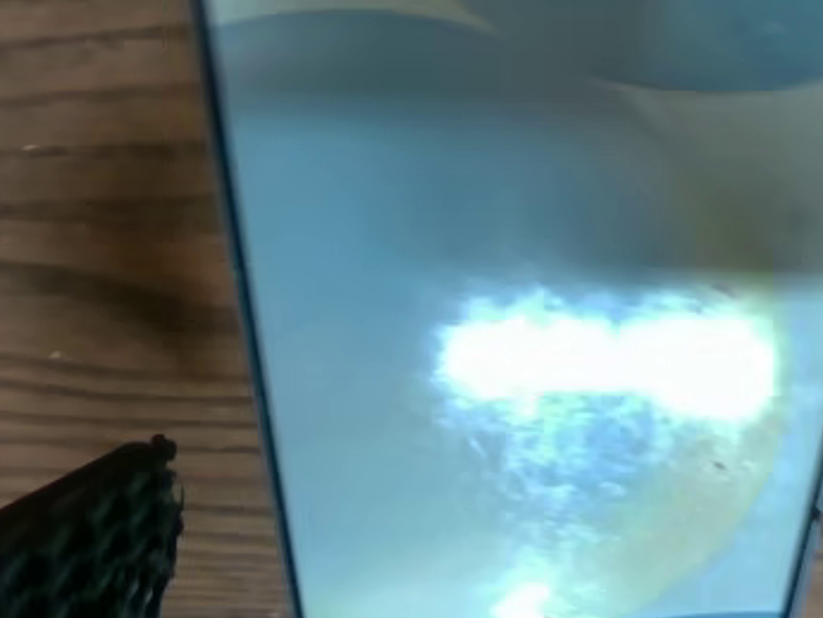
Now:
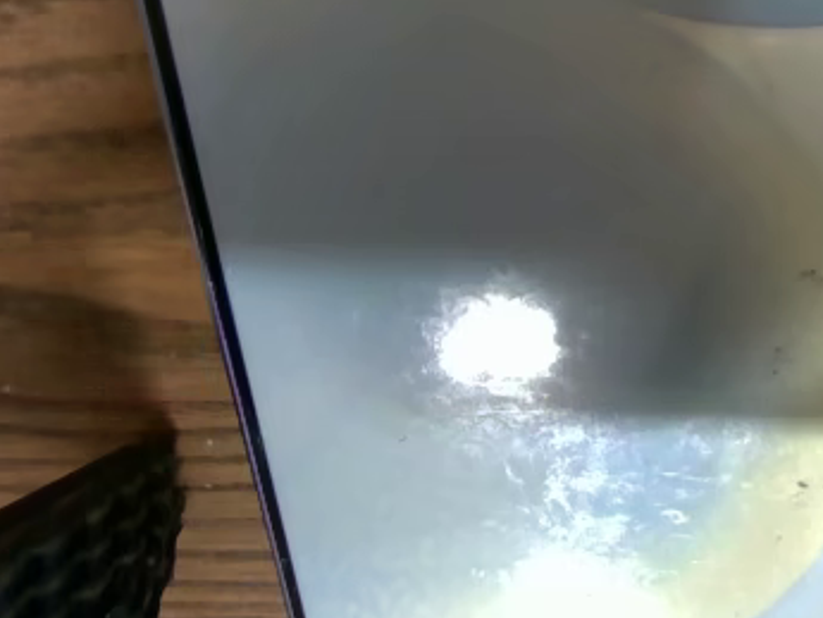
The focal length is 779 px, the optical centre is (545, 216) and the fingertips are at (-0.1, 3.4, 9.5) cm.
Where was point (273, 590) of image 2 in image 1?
[269, 544]
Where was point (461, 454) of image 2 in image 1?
[435, 428]
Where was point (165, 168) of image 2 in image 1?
[206, 179]
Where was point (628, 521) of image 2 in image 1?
[573, 490]
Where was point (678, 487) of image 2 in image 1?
[616, 463]
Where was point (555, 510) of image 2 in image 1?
[512, 478]
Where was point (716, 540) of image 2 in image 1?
[648, 510]
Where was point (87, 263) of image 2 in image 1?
[134, 252]
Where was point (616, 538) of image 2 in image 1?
[563, 504]
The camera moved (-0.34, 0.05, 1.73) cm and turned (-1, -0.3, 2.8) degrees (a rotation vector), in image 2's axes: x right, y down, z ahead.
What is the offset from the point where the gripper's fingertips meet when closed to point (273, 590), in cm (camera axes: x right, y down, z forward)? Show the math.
In image 1: (269, 544)
Lens distortion: small
With the camera's turn undone = (269, 544) rotated by (1, 0.3, -2.8) degrees = (291, 540)
Shift in y = 540 - 590 = -50 px
Pixels from centre = 540 - 216 = 324 px
Depth = (focal length * move down - pixels from centre * move ahead) / shift = (779 * 0.05 - 324 * 1.73) / (-50) = (38.95 - 560.52) / (-50) = -521.57 / (-50) = 10.4 cm
Right of the camera = (x - centre x) * depth / focal length = (273 - 545) * 10.4 / 779 = -3.6 cm
Down from the camera = (y - centre y) * depth / focal length = (590 - 216) * 10.4 / 779 = 5.0 cm
Offset = (right, down, depth) - fingertips = (-3.6, 5.0, 10.4) - (-0.1, 3.4, 9.5) = (-3.5, 1.6, 0.9) cm
Between the fingers? no
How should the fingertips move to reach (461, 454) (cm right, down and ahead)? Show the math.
In image 1: (435, 428)
Lens distortion: small
With the camera's turn undone = (435, 428) rotated by (1, 0.3, -2.8) degrees = (450, 418)
Shift in y = 418 - 454 = -36 px
Pixels from centre = 418 - 216 = 202 px
Depth = (focal length * move down - pixels from centre * move ahead) / shift = (779 * 0.05 - 202 * 1.73) / (-36) = (38.95 - 349.46) / (-36) = -310.51 / (-36) = 8.6 cm
Right of the camera = (x - centre x) * depth / focal length = (461 - 545) * 8.6 / 779 = -0.9 cm
Down from the camera = (y - centre y) * depth / focal length = (454 - 216) * 8.6 / 779 = 2.6 cm
Offset = (right, down, depth) - fingertips = (-0.9, 2.6, 8.6) - (-0.1, 3.4, 9.5) = (-0.8, -0.8, -0.9) cm
Between the fingers? maybe
